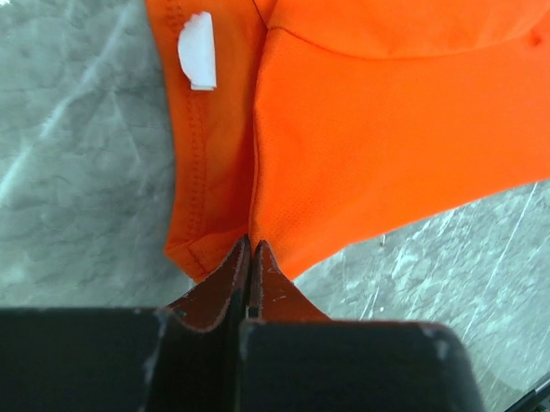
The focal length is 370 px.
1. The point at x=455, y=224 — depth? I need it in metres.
0.272 metres from the camera.
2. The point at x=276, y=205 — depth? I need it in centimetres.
About 16.0 centimetres from the camera.
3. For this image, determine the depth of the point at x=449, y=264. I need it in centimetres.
It's about 28.6 centimetres away.
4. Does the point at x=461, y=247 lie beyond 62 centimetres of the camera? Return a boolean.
False
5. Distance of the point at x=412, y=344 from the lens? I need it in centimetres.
The point at x=412, y=344 sits about 3.2 centimetres away.
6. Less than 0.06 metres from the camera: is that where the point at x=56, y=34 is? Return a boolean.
False
